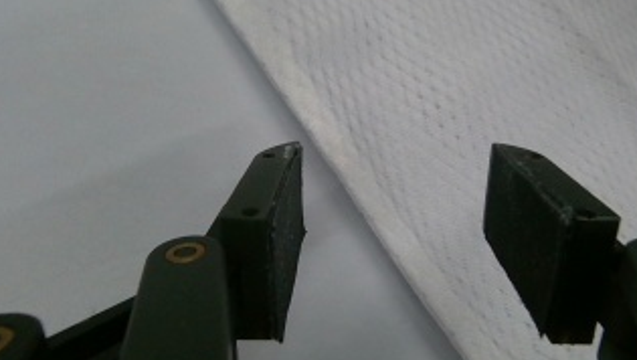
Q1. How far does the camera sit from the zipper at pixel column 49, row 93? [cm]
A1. I can't spot any zipper.

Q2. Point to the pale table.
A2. column 53, row 81

